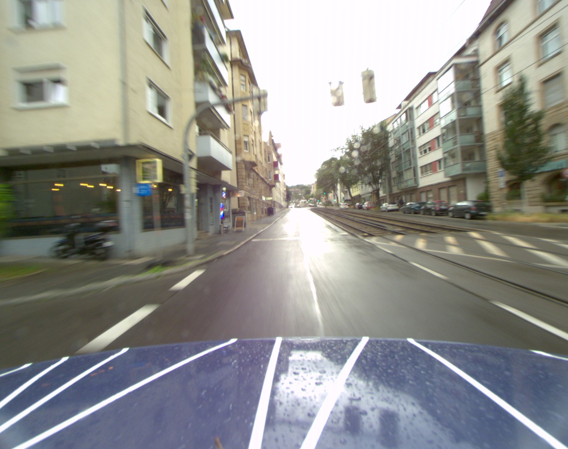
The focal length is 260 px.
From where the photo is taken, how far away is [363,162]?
4183 centimetres

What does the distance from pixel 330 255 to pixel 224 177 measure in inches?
477

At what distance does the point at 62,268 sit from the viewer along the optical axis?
296 inches

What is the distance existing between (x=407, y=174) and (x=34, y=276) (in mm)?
43293

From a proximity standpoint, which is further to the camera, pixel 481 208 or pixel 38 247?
pixel 481 208

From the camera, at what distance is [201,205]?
50.4ft

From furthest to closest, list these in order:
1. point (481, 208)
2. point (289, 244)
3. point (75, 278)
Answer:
1. point (481, 208)
2. point (289, 244)
3. point (75, 278)

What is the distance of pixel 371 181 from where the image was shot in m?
44.2

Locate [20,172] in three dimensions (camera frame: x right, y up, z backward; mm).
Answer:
(-9533, 1874, -8999)

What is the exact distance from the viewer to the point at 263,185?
3983 centimetres

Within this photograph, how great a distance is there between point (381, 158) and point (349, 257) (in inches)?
1406

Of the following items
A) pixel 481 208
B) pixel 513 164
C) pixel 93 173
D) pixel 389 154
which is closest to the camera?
pixel 93 173

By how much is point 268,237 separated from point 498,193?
2139 cm

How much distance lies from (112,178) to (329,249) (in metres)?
9.11

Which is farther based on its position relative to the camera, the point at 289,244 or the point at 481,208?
the point at 481,208

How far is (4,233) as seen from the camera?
6088mm

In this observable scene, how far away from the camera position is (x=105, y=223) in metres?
8.41

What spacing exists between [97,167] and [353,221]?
2317 cm

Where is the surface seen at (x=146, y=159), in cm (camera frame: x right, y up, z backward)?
(-449, 213, -814)

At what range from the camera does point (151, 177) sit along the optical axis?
22.0 ft

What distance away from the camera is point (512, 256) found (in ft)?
24.9

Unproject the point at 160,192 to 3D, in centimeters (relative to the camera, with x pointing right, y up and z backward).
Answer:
(-662, 175, -1348)
